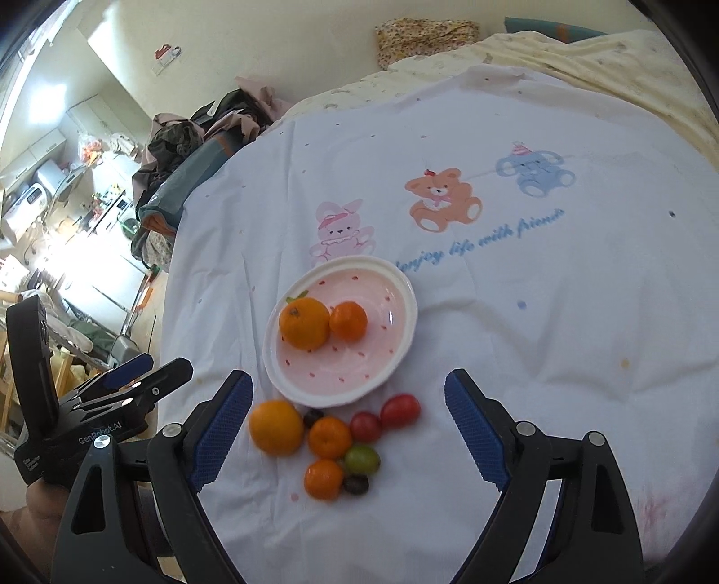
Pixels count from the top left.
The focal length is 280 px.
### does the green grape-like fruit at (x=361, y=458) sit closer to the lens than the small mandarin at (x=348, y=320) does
yes

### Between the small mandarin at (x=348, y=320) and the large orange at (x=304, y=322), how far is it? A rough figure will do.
My estimate is 0.05 m.

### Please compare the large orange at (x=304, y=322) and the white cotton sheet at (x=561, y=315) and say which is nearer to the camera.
Should be the white cotton sheet.

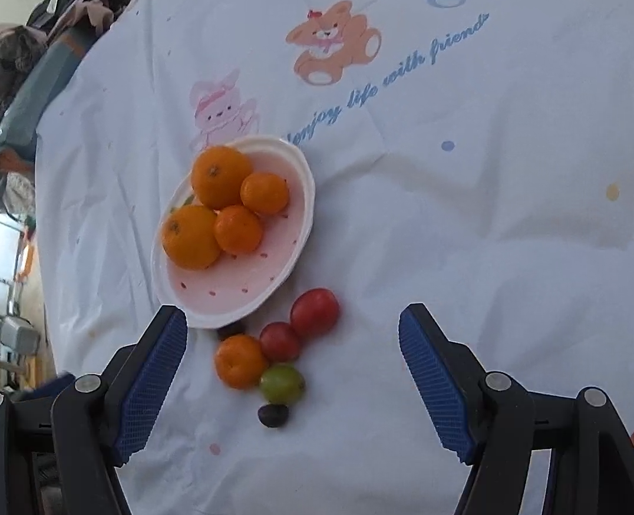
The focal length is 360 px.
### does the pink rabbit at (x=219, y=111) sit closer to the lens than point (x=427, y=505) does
no

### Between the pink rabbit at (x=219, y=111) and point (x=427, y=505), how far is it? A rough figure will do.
My estimate is 0.45 m.

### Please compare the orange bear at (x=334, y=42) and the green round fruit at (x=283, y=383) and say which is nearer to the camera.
Should be the green round fruit.

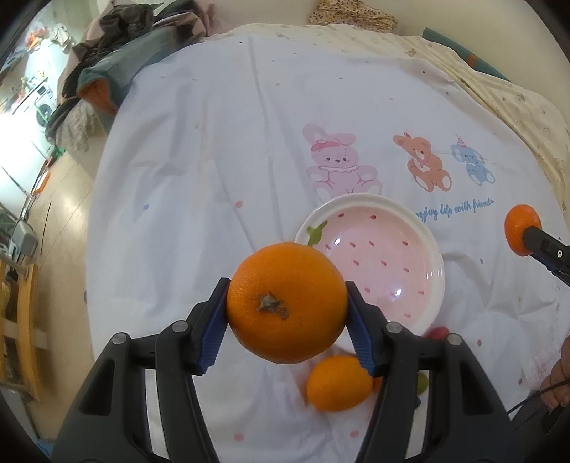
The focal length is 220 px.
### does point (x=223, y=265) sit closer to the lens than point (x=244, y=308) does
no

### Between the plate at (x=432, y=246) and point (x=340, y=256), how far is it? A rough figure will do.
My estimate is 0.13 m.

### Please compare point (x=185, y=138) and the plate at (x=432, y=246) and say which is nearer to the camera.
Should be the plate at (x=432, y=246).

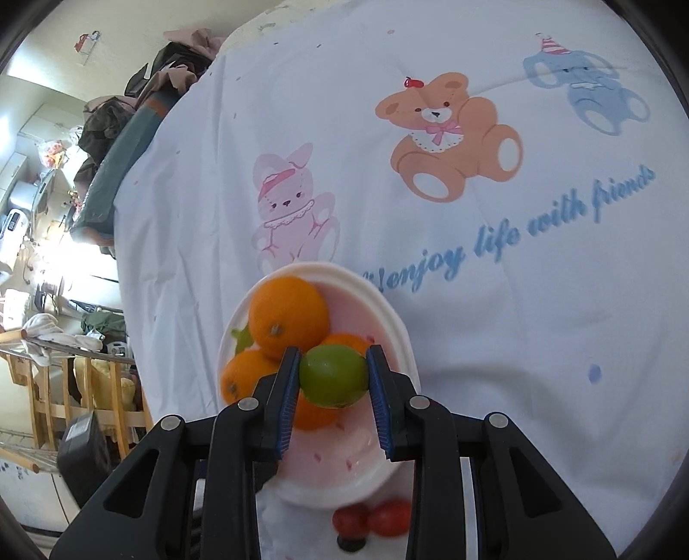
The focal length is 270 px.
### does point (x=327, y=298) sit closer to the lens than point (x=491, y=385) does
no

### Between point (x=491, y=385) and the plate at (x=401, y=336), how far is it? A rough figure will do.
My estimate is 0.06 m.

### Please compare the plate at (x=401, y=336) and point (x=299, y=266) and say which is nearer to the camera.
Should be the plate at (x=401, y=336).

